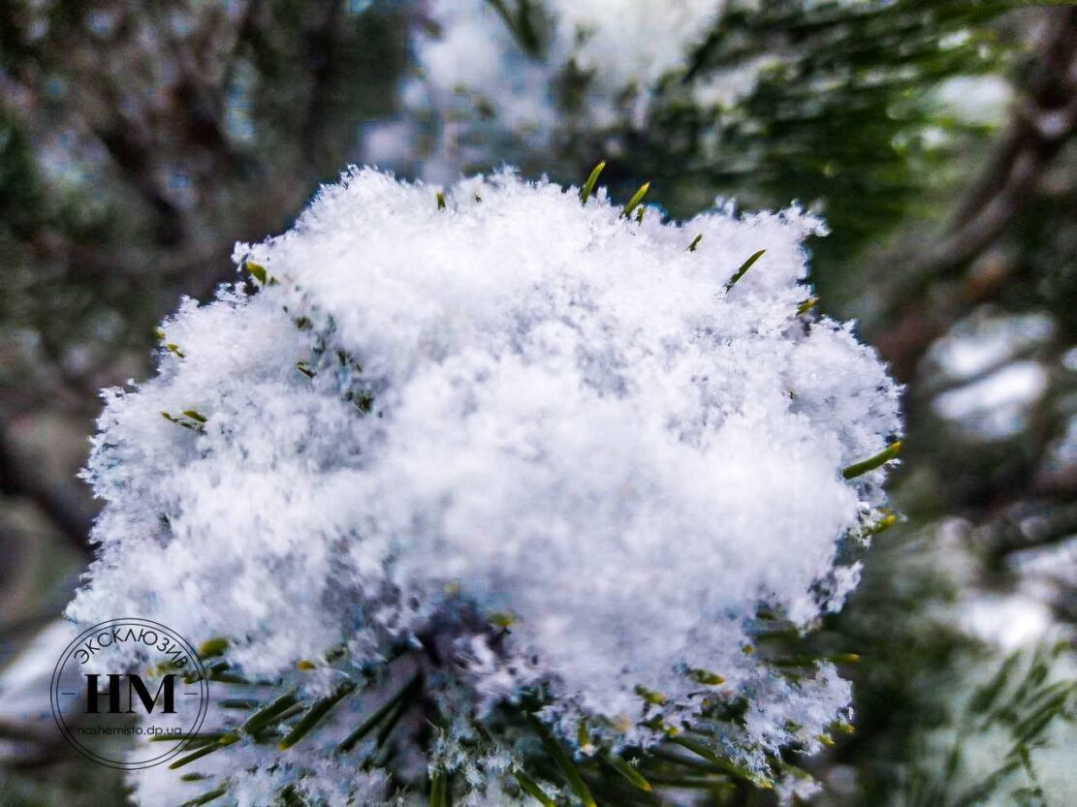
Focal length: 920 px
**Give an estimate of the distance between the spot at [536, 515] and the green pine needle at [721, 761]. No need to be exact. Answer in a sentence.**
They're about 4 cm apart.

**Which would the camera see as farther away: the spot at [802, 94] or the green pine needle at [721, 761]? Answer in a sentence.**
I'd go with the spot at [802, 94].

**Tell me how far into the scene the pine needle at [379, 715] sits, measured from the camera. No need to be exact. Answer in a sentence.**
The pine needle at [379, 715] sits about 12 cm away.

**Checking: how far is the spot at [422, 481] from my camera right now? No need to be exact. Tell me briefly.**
Approximately 9 cm.

